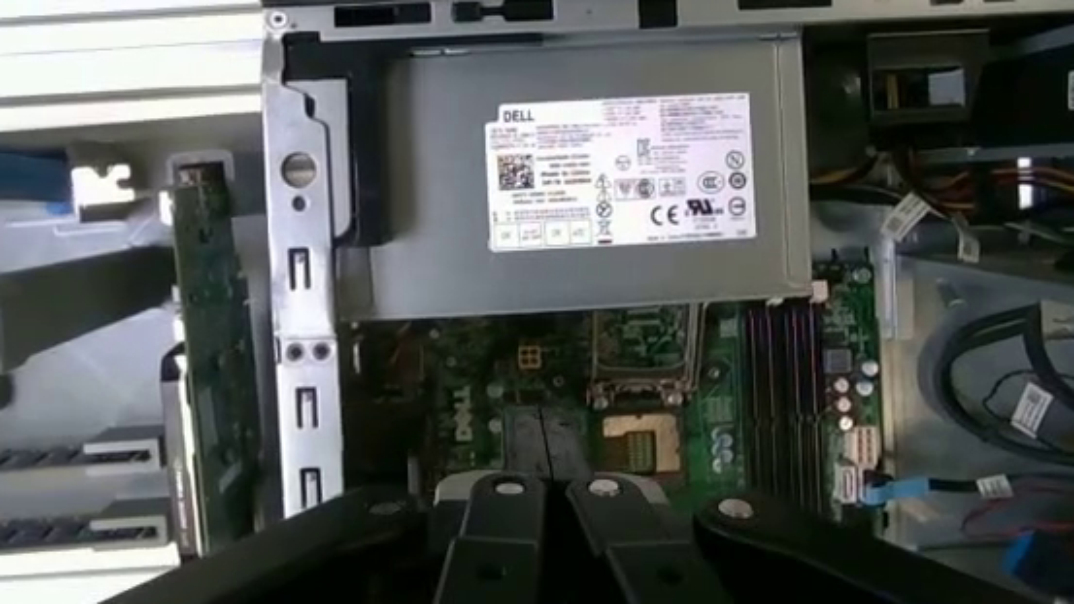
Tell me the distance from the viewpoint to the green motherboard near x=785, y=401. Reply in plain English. 363mm, roughly.
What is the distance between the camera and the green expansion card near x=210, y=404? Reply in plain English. I'd estimate 311mm.
